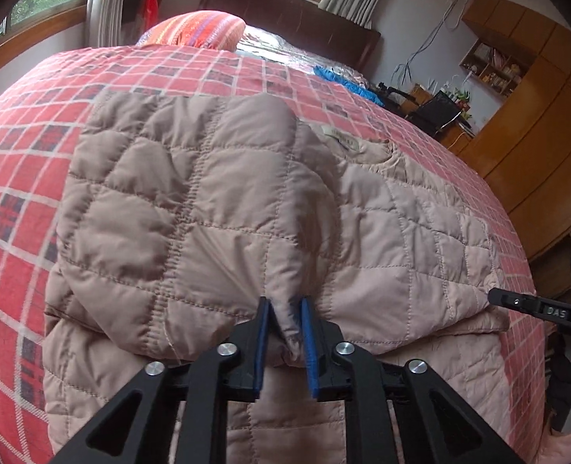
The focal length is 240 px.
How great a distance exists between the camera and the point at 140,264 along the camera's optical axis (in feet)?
0.319

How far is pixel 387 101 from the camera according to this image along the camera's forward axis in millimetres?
1915

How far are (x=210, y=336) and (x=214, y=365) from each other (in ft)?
0.126

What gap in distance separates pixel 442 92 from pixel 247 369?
103.73 inches

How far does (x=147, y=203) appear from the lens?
110mm

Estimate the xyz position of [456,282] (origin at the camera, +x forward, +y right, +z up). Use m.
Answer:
(0.173, 0.155, -0.044)

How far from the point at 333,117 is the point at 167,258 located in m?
0.323

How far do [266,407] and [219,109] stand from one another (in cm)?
19.8

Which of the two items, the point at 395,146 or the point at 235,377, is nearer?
the point at 235,377

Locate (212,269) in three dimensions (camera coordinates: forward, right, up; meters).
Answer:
(0.112, -0.036, -0.018)

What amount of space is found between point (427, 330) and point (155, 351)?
17.0cm

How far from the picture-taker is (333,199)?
158mm

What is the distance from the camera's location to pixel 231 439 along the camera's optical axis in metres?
0.089

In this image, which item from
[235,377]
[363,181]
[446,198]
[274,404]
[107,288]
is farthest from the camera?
[446,198]

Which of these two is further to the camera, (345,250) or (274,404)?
(345,250)

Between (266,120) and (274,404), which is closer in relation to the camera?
(274,404)

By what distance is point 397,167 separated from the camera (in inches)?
10.89

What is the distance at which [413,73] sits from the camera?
1964 millimetres

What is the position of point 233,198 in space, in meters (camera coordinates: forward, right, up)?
(0.128, -0.029, 0.019)

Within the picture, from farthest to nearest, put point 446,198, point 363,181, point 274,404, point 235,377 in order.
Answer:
1. point 446,198
2. point 363,181
3. point 274,404
4. point 235,377

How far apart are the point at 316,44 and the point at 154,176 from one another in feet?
8.177

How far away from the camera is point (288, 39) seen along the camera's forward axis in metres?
1.763

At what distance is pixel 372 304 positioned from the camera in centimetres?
12.9
